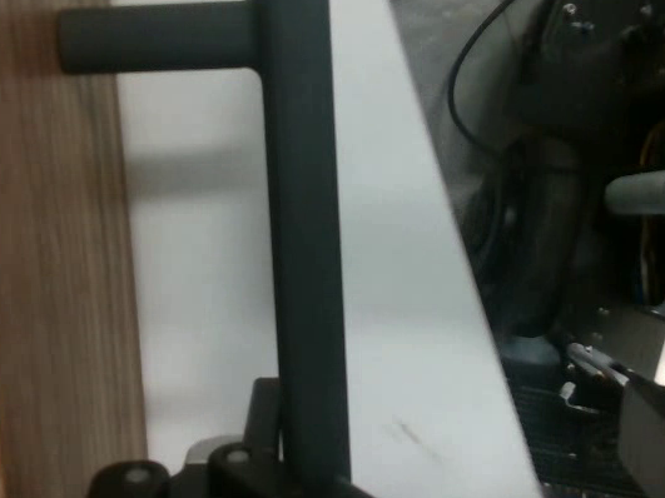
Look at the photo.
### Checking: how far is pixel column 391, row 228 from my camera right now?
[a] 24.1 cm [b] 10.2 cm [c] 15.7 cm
[a] 24.1 cm

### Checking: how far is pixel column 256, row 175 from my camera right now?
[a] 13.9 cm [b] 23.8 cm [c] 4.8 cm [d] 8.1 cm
[b] 23.8 cm

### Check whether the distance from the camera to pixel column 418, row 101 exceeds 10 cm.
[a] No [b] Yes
[b] Yes

